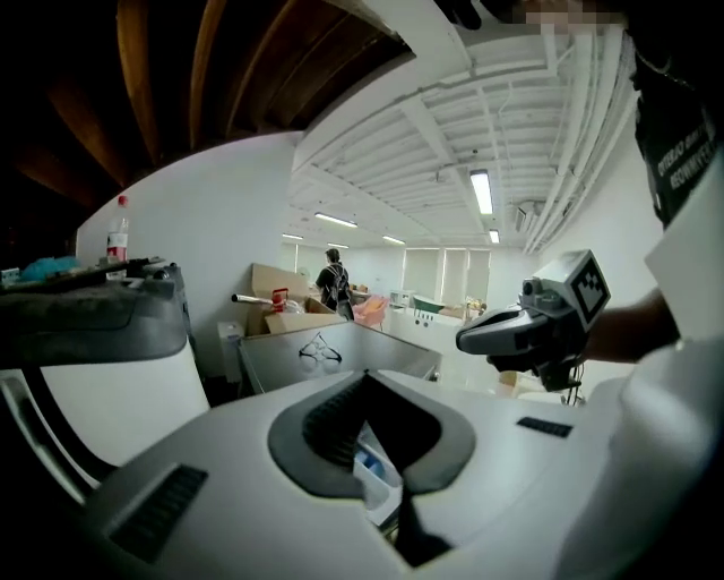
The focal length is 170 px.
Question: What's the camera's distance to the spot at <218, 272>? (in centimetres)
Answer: Around 112.5 cm

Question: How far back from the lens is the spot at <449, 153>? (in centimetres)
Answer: Around 141.1 cm

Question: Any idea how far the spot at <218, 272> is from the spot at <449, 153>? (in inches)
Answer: Around 97.6 in

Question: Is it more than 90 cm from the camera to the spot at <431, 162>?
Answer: Yes

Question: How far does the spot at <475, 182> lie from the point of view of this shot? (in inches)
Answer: Around 59.8 in

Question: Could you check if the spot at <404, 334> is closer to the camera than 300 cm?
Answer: No

